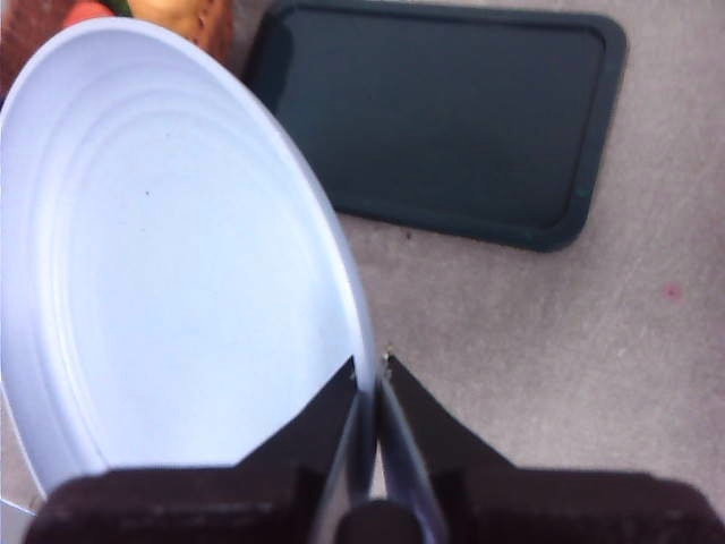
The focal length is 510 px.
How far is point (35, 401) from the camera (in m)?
0.214
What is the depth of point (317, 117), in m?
0.378
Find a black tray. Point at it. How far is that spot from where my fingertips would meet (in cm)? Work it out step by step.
Where the fingertips would meet: at (375, 393), depth ~ 12.3 cm
Black tray: at (438, 118), depth ~ 35.3 cm
Ahead = object depth - fingertip depth = 35.3 - 12.3 = 23.0 cm
Right of the fingertips ~ 4.6 cm
Down from the fingertips ~ -13.5 cm
Straight-line distance = sqrt(ahead**2 + right**2 + down**2) = sqrt(23.0**2 + 4.6**2 + (-13.5)**2) = 27.1 cm
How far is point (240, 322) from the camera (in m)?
0.168
